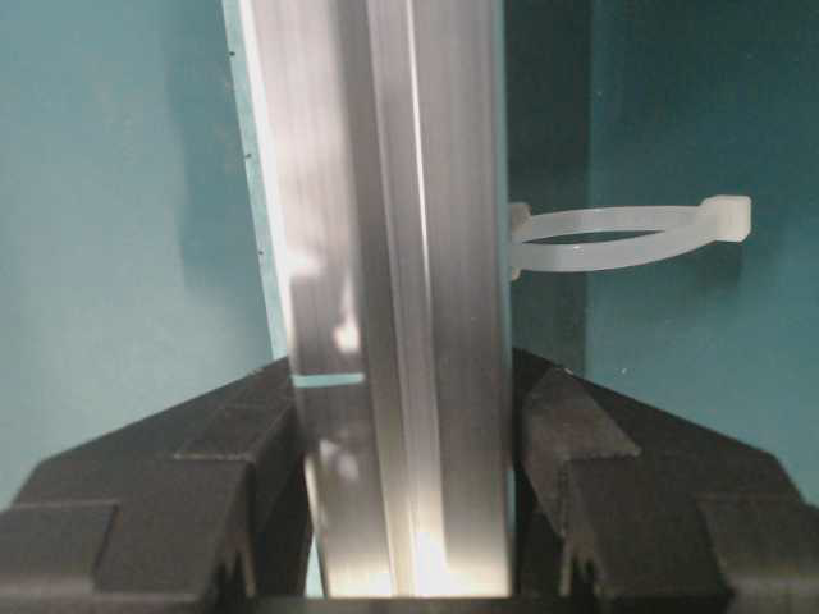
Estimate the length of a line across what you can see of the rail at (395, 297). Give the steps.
Real size ≈ 3.0 cm
Opposite edges: (283, 301), (507, 295)
Size in pixels = √((507 − 283)² + (301 − 295)²) = 224 px
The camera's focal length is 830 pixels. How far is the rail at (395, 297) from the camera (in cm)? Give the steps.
Distance = focal length × real size ÷ size in pixels = 830 × 3.0 ÷ 224 = 11.1 cm
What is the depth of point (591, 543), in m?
0.08
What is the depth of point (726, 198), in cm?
15.5
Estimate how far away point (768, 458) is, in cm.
8.9
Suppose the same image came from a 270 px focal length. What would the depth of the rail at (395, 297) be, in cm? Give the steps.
Distance = focal length × real size ÷ size in pixels = 270 × 3.0 ÷ 224 = 3.6 cm
